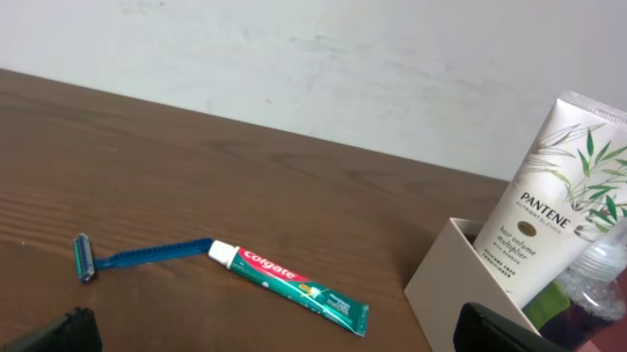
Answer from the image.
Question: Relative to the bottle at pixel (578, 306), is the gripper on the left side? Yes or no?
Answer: Yes.

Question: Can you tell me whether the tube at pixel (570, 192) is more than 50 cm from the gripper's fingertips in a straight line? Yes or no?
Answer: No.

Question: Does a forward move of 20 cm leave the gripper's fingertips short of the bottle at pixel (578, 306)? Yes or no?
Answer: No.

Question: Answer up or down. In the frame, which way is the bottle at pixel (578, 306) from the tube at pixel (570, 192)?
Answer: Down.

